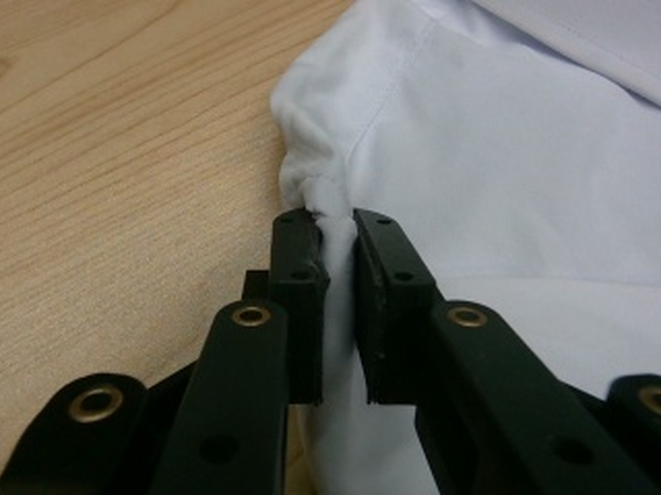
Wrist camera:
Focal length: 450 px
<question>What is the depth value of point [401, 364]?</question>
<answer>The camera is 79mm from point [401, 364].</answer>
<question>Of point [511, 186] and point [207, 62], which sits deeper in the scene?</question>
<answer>Point [207, 62], by depth.</answer>
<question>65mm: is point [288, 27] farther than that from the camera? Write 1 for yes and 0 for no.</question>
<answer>1</answer>
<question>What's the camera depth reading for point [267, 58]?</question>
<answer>About 143mm from the camera.</answer>
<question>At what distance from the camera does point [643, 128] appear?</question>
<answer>Roughly 131mm.</answer>
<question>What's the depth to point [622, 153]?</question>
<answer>That's 124mm.</answer>
